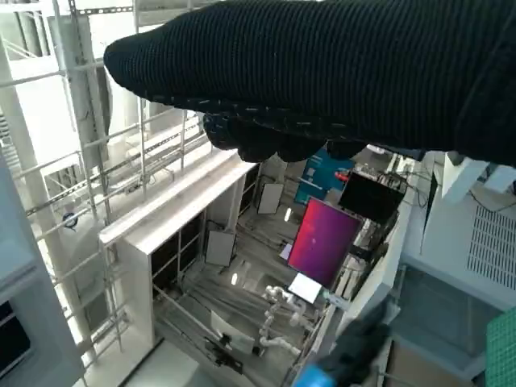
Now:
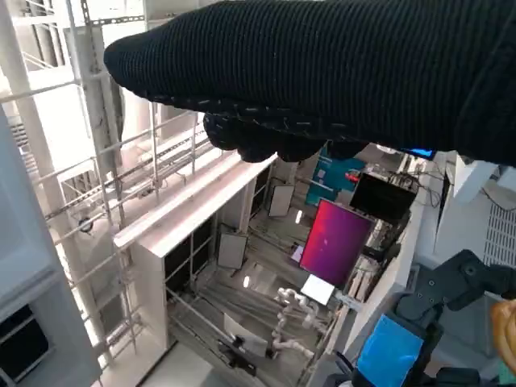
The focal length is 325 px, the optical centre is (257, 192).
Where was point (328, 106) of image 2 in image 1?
on the gripper
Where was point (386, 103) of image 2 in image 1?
on the gripper
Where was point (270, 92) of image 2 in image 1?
on the gripper
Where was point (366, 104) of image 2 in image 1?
on the gripper
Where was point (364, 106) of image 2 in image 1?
on the gripper
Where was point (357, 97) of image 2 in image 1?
on the gripper
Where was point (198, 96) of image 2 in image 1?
on the gripper
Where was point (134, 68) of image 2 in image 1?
on the gripper
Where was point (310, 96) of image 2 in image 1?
on the gripper
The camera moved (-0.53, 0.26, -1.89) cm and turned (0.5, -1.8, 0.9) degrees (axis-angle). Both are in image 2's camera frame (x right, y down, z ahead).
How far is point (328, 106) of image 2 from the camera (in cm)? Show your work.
Same point in image 1: it moves with the camera, so can't triangulate
Depth: about 6.4 cm
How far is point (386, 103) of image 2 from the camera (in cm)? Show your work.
Same point in image 1: it moves with the camera, so can't triangulate
Depth: about 5.9 cm
